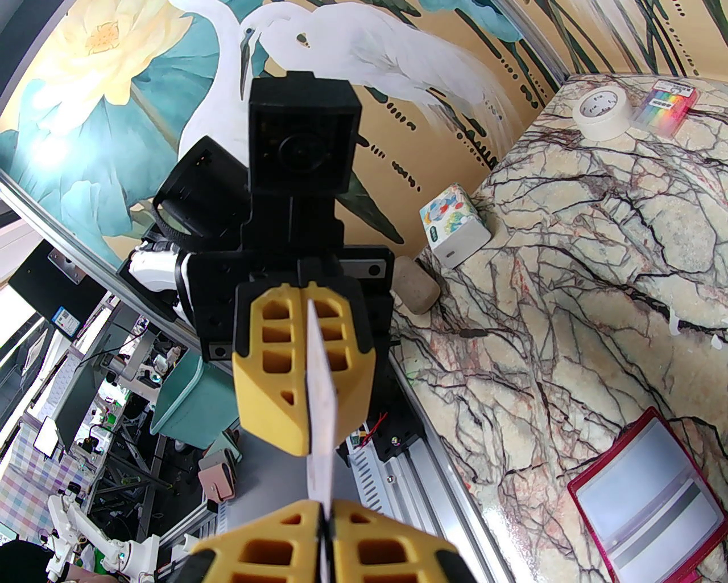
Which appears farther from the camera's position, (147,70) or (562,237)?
(147,70)

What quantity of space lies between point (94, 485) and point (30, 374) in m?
1.84

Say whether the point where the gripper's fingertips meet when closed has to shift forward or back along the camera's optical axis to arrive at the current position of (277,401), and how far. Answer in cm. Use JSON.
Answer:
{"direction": "forward", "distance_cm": 3.3}

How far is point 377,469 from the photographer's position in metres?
0.45

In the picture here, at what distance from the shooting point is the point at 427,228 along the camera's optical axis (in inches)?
23.89

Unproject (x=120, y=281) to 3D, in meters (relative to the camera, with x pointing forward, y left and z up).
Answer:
(0.719, 0.441, 0.028)

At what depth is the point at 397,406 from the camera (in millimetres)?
489

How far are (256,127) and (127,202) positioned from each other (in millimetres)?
660

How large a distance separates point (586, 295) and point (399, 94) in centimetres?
51.6

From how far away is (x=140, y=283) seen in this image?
17.26 inches

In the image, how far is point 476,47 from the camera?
2.056 ft

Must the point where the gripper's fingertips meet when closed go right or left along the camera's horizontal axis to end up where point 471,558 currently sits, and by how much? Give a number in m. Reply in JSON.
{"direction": "right", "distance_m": 0.133}

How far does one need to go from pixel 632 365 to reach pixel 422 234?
554 millimetres

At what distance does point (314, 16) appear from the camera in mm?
573

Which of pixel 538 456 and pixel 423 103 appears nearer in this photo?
pixel 538 456

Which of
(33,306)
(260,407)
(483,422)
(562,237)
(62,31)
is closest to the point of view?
(260,407)

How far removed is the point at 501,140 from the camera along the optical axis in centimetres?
71.2

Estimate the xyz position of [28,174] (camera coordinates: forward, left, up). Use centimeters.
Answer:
(58.9, 65.4, 26.1)

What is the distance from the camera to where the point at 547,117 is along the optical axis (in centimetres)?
59.3

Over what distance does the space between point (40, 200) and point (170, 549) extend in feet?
2.90

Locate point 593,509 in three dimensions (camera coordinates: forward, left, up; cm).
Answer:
(20.6, -21.3, -17.2)

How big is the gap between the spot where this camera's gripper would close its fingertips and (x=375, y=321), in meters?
0.12

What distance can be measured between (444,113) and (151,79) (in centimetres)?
58.1

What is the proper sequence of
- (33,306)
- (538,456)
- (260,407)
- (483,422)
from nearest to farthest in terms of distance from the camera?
1. (260,407)
2. (538,456)
3. (483,422)
4. (33,306)

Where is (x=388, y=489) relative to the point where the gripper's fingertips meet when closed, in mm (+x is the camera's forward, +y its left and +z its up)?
(325, -70, -186)

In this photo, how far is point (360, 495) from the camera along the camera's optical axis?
441mm

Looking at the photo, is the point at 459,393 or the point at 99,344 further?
the point at 99,344
